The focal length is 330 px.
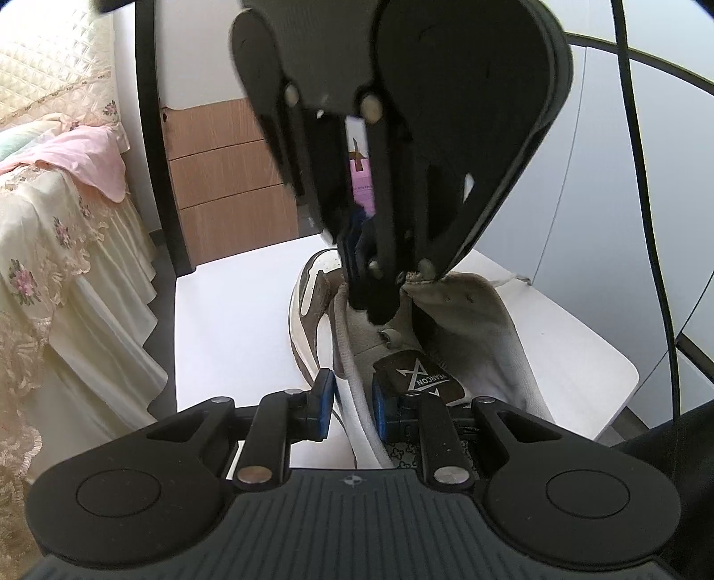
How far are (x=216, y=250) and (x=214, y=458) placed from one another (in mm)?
1006

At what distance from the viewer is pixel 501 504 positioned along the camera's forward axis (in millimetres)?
48

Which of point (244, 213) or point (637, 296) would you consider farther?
point (244, 213)

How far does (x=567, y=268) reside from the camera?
25.37 inches

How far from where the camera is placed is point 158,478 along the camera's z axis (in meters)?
0.05

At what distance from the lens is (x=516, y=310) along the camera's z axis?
31.2cm

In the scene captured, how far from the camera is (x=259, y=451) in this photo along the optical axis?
68 millimetres

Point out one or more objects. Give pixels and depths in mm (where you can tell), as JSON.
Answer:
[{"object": "shoe", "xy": [308, 312]}, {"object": "white worktop", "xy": [232, 321], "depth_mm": 300}, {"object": "tongue label", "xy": [417, 379]}]

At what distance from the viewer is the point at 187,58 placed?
287 mm

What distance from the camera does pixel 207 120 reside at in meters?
0.75

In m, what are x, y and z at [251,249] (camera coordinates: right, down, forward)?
(-0.324, -0.160, 1.044)

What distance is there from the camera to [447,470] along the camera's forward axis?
0.199ft

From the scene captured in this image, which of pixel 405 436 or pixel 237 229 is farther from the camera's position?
pixel 237 229

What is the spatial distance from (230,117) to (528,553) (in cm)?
98.2

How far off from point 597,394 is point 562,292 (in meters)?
0.54

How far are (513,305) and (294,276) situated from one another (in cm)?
23.5

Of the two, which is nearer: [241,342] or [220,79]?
[241,342]

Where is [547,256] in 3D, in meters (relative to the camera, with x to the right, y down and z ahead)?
(0.459, -0.099, 0.685)
